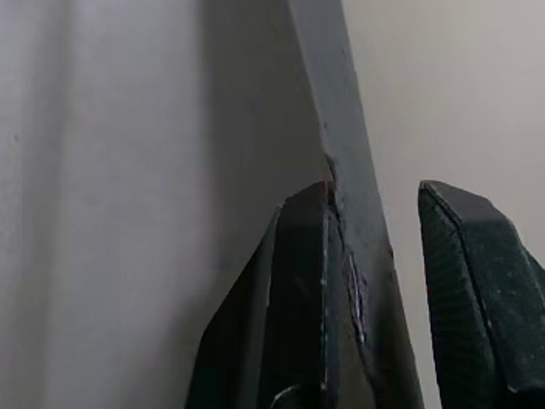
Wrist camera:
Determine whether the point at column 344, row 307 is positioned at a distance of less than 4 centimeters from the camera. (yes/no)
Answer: No
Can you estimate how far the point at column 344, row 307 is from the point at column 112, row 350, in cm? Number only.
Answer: 4.4
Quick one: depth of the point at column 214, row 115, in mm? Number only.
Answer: 125
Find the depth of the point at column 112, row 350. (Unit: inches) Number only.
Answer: 4.1
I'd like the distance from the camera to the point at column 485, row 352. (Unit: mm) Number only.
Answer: 64
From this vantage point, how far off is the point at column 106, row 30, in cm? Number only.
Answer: 13.6
